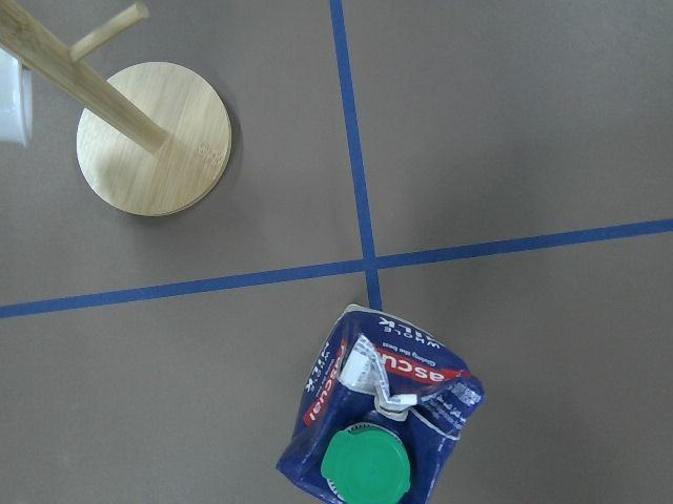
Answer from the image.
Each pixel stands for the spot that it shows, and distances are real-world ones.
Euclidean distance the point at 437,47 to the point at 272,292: 24.4 cm
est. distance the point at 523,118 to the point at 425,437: 29.7 cm
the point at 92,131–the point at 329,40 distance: 21.1 cm
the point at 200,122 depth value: 39.8 cm
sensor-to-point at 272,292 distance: 39.7 cm
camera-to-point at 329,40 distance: 41.1 cm
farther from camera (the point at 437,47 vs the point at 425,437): the point at 437,47
